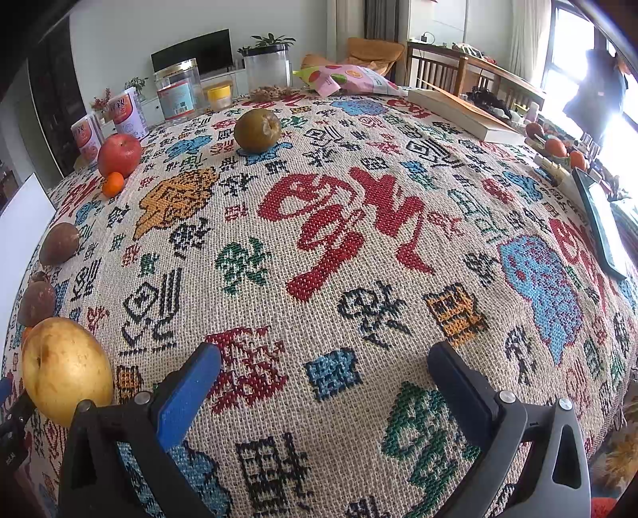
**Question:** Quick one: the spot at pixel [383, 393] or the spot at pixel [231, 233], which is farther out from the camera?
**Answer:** The spot at pixel [231, 233]

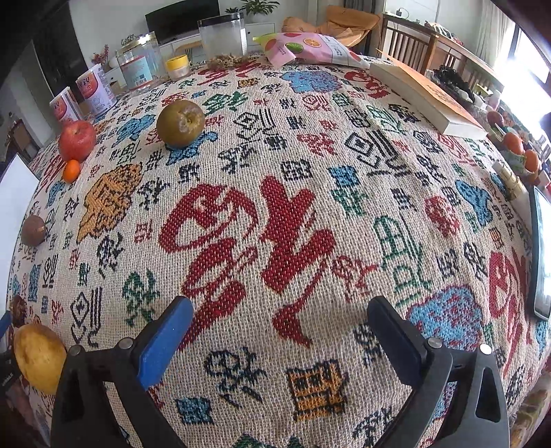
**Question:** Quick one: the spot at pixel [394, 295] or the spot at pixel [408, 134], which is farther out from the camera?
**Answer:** The spot at pixel [408, 134]

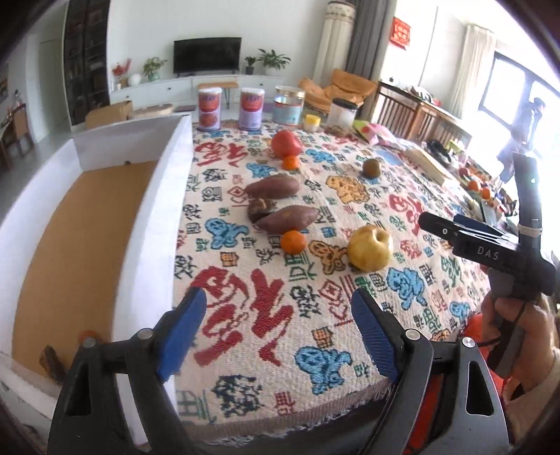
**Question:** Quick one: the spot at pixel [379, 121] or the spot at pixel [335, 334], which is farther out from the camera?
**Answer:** The spot at pixel [379, 121]

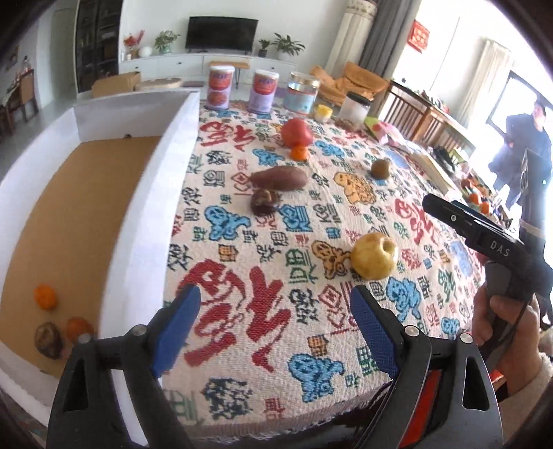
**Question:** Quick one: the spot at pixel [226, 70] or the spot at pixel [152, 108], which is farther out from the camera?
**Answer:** The spot at pixel [226, 70]

